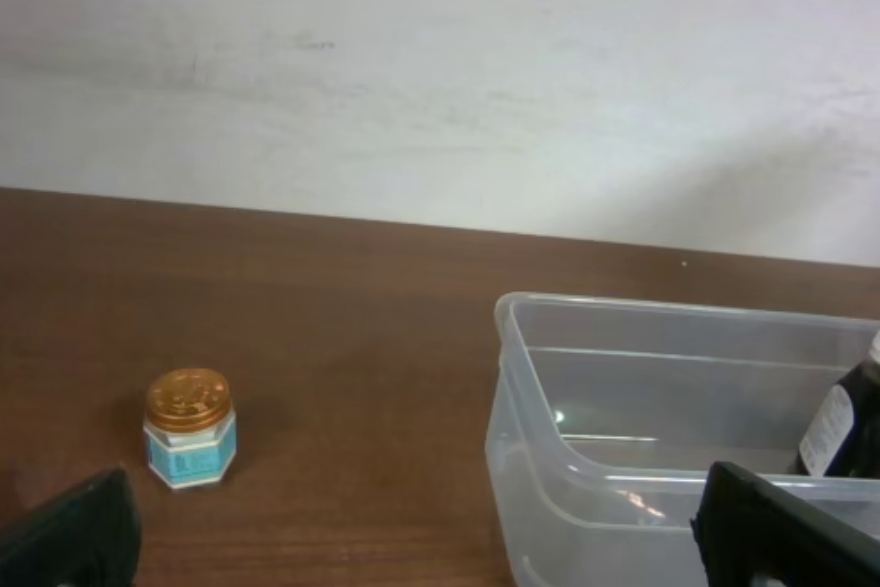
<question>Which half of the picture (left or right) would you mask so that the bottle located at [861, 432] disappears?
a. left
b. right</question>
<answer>b</answer>
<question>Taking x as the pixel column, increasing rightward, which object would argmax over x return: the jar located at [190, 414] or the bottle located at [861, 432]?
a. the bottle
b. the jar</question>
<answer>a</answer>
